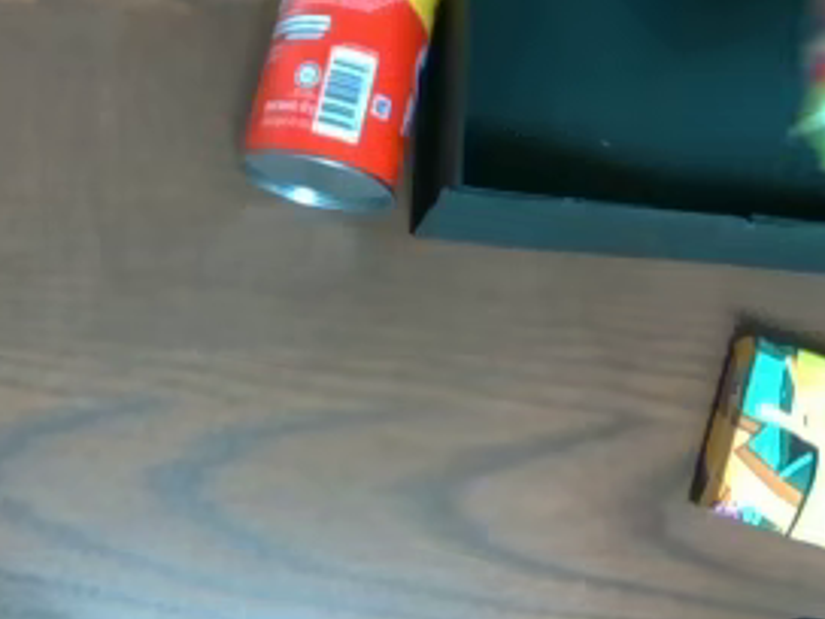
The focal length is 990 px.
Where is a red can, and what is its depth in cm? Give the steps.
Position in the image: (326, 150)
Edges: (271, 48), (418, 84)
Span in the image = √((418 - 271)² + (84 - 48)²) = 151 px
Actual span ≈ 6.1 cm
Distance from the camera = focal length · actual span / span in the image = 990 · 6.1 / 151 = 40.0 cm
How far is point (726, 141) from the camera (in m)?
0.462
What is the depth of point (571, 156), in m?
0.458
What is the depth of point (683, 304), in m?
0.454
